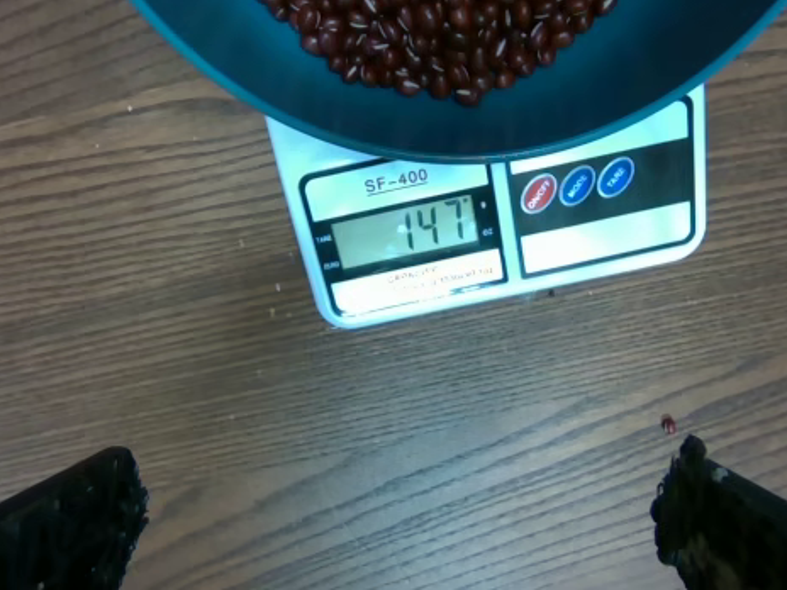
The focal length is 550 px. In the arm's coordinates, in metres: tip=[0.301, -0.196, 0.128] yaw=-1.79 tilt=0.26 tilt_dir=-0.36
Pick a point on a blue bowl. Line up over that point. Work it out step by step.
Blue bowl: pixel (684, 22)
Going straight down, the gripper lands at: (399, 310)
Offset right in the image ≈ 0.070 m
Offset up in the image ≈ 0.089 m
Image right, in the arm's axes = (cos(yaw), sin(yaw)) = (cos(-1.79), sin(-1.79)) = (-0.217, -0.976)
Image up, in the arm's axes = (-sin(yaw), cos(yaw)) = (0.976, -0.217)
Move = offset right * image right + offset up * image up = 0.070 * (-0.217, -0.976) + 0.089 * (0.976, -0.217) = (0.072, -0.088) m
New position = tip + move = (0.301, -0.196) + (0.072, -0.088) = (0.373, -0.284) m
Distance to move = sqrt(0.072^2 + (-0.088)^2) = 0.114 m
Lined up before the move (within 0.02 m)? 0.114 >= 0.02, so no
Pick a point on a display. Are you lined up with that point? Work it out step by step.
Display: pixel (419, 228)
Going straight down, the gripper lands at: (399, 310)
Offset right in the image ≈ 0.007 m
Offset up in the image ≈ 0.032 m
Image right, in the arm's axes = (cos(yaw), sin(yaw)) = (cos(-1.79), sin(-1.79)) = (-0.217, -0.976)
Image up, in the arm's axes = (-sin(yaw), cos(yaw)) = (0.976, -0.217)
Move = offset right * image right + offset up * image up = 0.007 * (-0.217, -0.976) + 0.032 * (0.976, -0.217) = (0.030, -0.014) m
New position = tip + move = (0.301, -0.196) + (0.030, -0.014) = (0.331, -0.210) m
Distance to move = sqrt(0.030^2 + (-0.014)^2) = 0.033 m
Lined up (within 0.02 m)? 0.033 >= 0.02, so no
